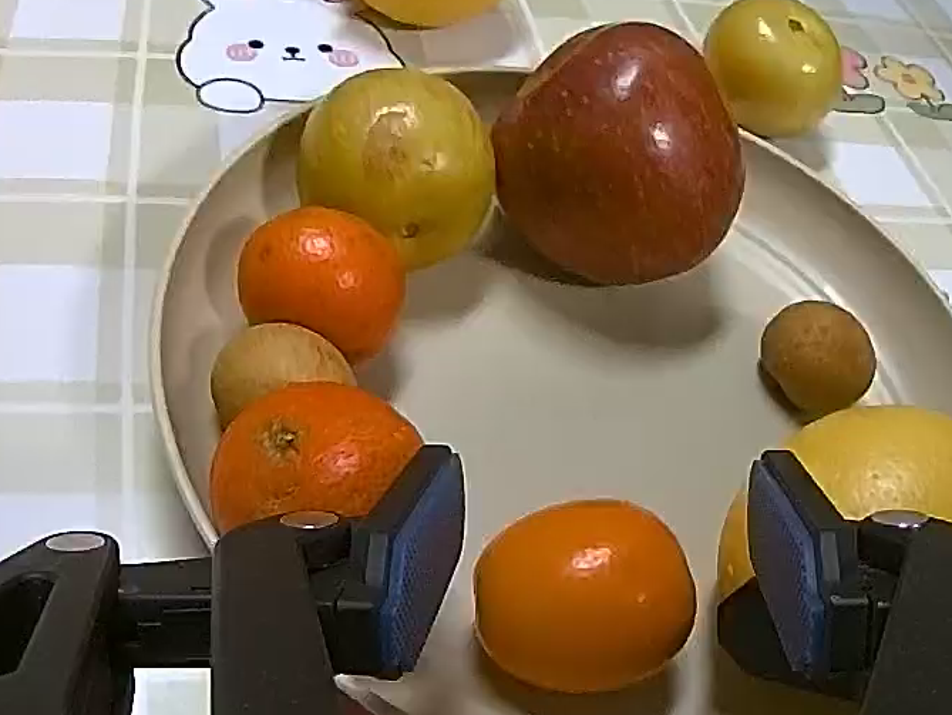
Operator: If a depth image from this camera shows near things brighter, would the yellow-green fruit at pixel (773, 64) appear darker than the mandarin at pixel (585, 594)?
Robot: Yes.
Operator: If this photo were rotated 180 degrees, which side of the yellow-green fruit at pixel (773, 64) would the red apple at pixel (621, 153) be on: left or right?
Robot: Right.
Operator: Moving leftward in the image from the red apple at pixel (621, 153), is the gripper heading toward or away from the yellow-green fruit at pixel (773, 64)?
Robot: Away from.
